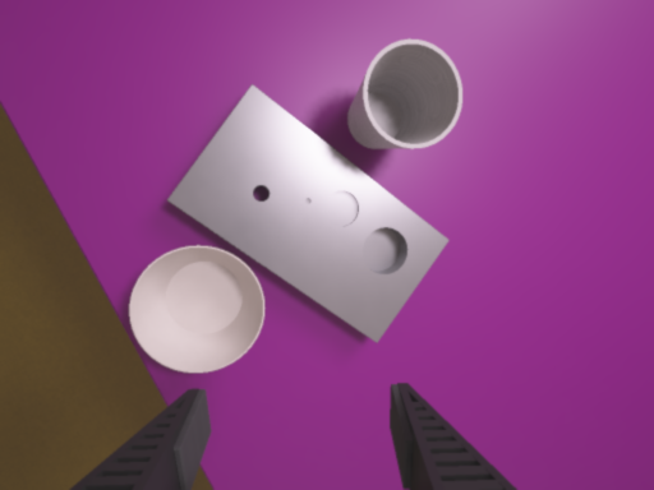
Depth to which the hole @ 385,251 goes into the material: 20 millimeters
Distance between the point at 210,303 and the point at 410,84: 251 millimeters
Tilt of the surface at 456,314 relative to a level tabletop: 0 degrees
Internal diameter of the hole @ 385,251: 42 millimeters
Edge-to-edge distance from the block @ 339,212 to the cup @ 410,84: 21 millimeters
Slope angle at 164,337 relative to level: 67 degrees
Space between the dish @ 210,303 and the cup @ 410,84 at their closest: 138 millimeters
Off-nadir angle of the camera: 13 degrees
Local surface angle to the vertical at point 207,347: 23 degrees
